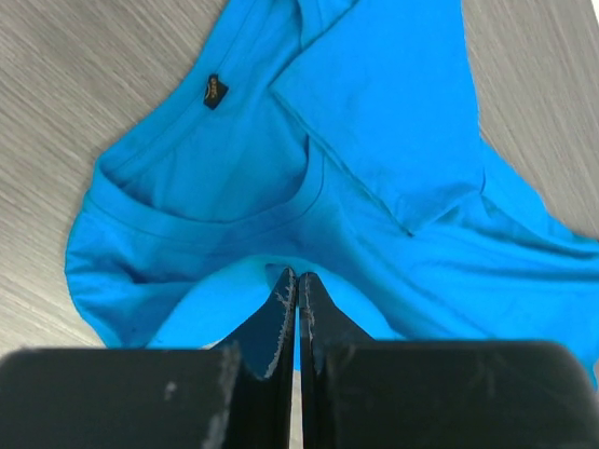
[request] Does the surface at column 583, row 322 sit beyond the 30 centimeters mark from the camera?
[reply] Yes
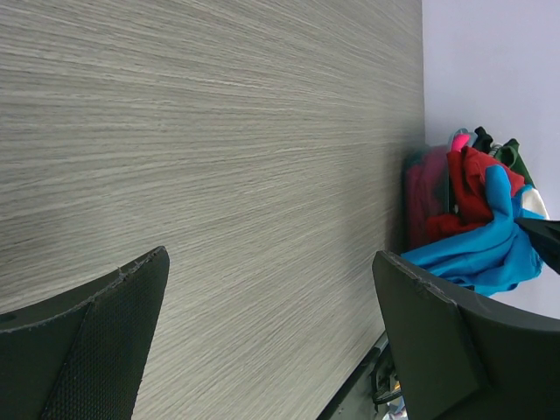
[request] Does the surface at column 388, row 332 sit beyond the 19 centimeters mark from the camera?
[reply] No
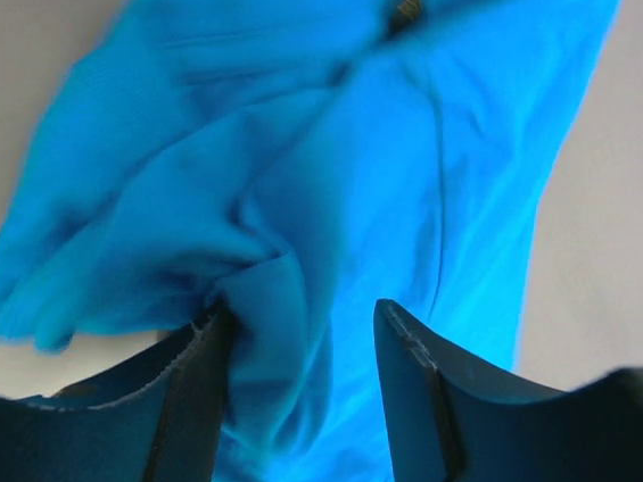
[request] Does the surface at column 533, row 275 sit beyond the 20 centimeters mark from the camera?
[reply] Yes
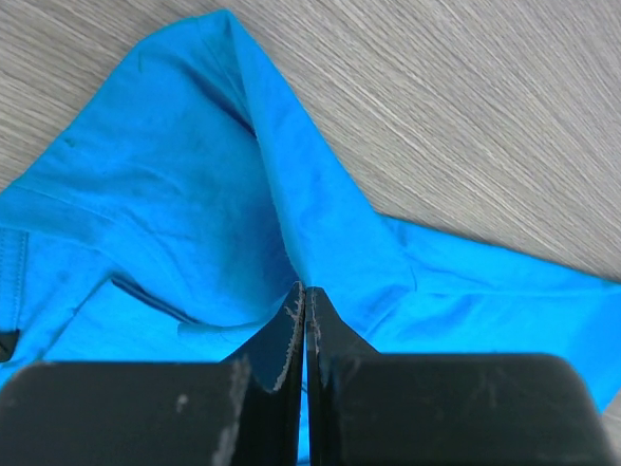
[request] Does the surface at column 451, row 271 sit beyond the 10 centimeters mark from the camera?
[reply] Yes
